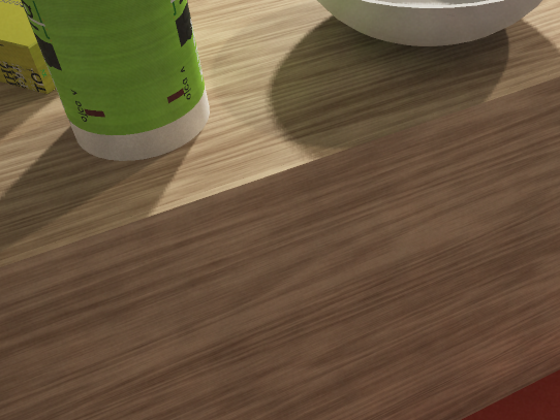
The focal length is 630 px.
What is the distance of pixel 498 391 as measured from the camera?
55.3 centimetres

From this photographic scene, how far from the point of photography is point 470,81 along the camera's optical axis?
1.075ft

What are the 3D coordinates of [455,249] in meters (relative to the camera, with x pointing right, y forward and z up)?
(0.108, 0.384, -0.024)

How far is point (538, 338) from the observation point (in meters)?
0.52

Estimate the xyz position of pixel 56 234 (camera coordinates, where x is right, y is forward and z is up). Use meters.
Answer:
(-0.093, 0.272, -0.010)

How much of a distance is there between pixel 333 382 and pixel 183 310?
0.15m

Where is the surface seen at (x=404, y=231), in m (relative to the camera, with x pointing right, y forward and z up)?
(0.070, 0.352, -0.012)

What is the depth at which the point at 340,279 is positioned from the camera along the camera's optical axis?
35.6 centimetres

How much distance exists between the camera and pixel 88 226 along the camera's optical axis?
0.898 ft

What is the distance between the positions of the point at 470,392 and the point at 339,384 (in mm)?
162

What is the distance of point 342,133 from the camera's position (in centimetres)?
30.4

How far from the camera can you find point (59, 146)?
318mm

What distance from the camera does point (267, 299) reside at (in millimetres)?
341

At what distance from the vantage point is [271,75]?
1.143 feet
